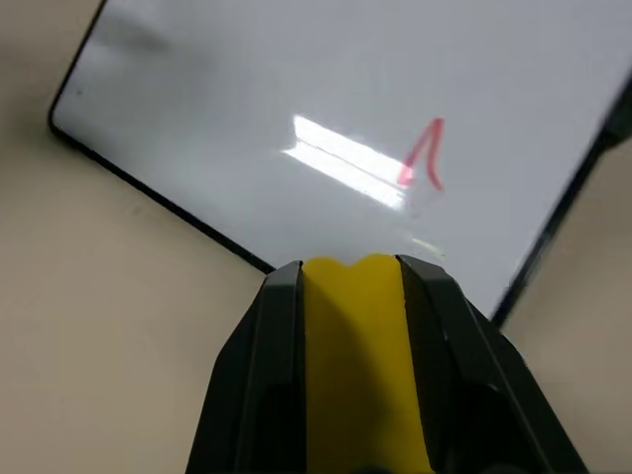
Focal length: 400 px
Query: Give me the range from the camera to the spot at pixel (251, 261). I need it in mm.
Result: 183 mm
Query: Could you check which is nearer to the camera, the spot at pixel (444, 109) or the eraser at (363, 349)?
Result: the eraser at (363, 349)
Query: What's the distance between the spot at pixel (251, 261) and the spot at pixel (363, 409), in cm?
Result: 11 cm
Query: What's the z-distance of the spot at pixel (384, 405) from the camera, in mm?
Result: 81 mm
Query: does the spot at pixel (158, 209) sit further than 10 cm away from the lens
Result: yes
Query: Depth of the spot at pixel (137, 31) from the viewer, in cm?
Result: 21 cm
